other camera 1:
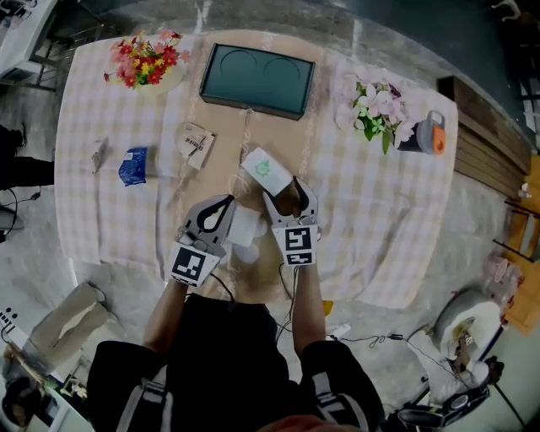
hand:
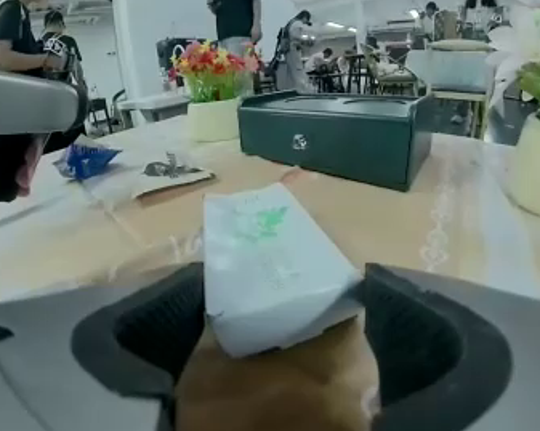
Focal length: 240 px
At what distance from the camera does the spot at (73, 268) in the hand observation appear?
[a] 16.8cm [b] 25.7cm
a
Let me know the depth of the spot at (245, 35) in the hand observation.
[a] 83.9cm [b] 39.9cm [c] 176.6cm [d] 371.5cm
c
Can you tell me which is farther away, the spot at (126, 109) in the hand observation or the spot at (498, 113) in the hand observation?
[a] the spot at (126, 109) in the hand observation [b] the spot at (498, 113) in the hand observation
a
